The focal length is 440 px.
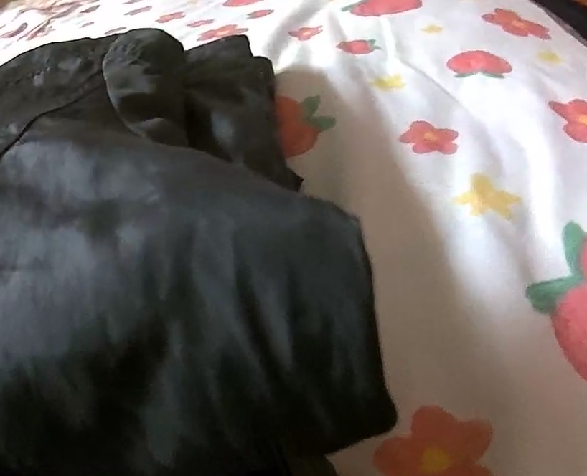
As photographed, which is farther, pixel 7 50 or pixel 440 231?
pixel 7 50

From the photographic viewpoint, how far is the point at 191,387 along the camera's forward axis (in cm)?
6.7

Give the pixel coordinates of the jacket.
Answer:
(44, 288)

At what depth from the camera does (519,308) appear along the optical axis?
138 mm

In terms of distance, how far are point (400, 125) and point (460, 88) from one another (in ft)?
0.211

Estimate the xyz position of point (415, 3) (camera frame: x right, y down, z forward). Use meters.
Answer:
(0.134, -0.235, 0.389)

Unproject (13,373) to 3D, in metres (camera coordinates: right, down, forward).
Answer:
(-0.045, 0.022, 0.059)

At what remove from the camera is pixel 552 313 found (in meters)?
0.134

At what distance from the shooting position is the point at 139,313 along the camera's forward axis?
0.068 meters

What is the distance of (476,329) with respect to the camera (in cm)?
13.6

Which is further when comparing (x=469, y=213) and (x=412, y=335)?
(x=469, y=213)

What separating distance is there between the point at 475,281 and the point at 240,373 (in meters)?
0.112

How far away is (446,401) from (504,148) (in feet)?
0.480

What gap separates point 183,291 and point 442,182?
6.31 inches

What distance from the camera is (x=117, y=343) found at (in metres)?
0.065

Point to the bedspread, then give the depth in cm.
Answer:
(510, 173), 19.5 cm

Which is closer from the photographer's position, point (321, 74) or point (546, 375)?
point (546, 375)

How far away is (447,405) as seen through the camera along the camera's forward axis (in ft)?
0.387

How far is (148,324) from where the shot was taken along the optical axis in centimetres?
6.8
